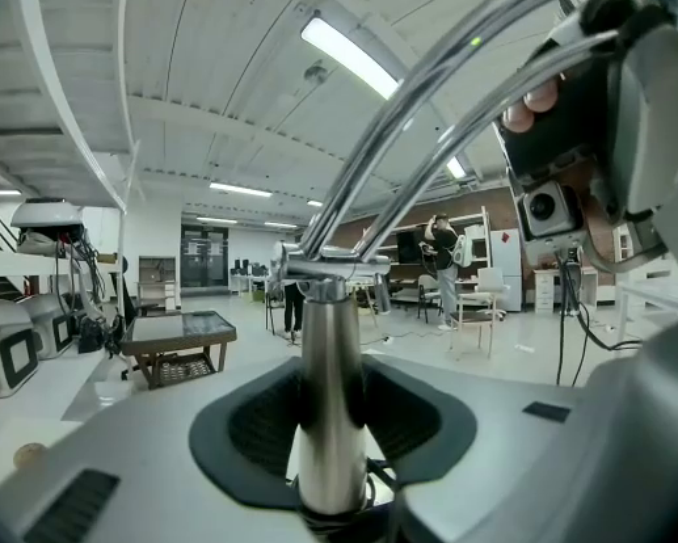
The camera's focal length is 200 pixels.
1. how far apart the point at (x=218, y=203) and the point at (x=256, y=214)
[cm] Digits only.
100.4
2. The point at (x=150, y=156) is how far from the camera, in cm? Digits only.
209.5
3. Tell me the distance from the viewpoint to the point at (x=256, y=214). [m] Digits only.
4.738
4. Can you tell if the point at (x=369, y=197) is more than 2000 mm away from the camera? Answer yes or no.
Yes.
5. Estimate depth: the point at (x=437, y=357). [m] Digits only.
1.894
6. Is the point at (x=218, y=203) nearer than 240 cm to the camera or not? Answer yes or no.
No.
